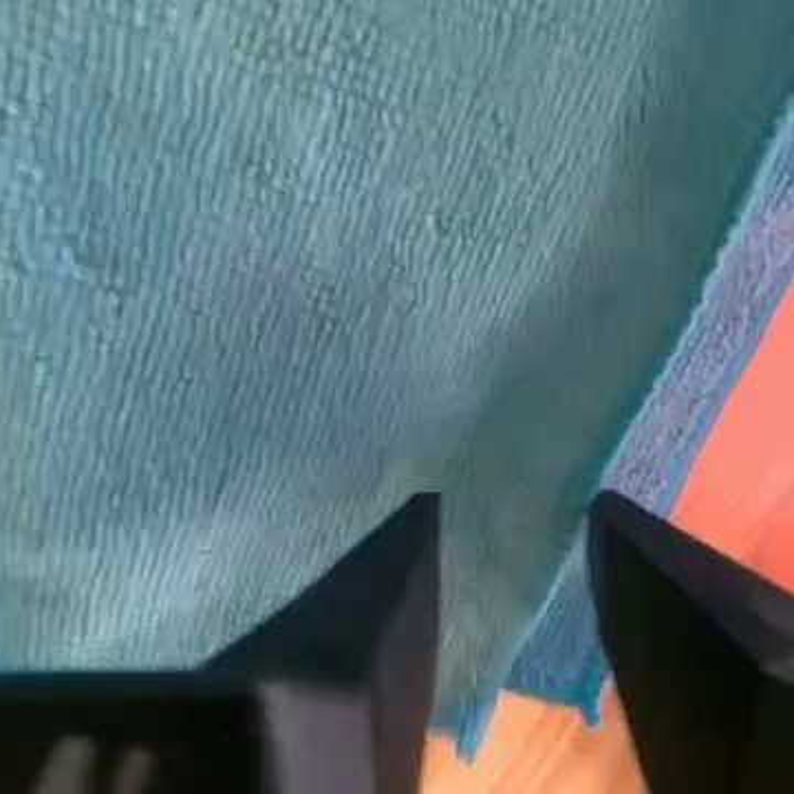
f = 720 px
**In this image, is the light blue towel at (217, 267) less than 2 centimetres from the tips of the fingers? Write 1 for yes and 0 for no.**
0

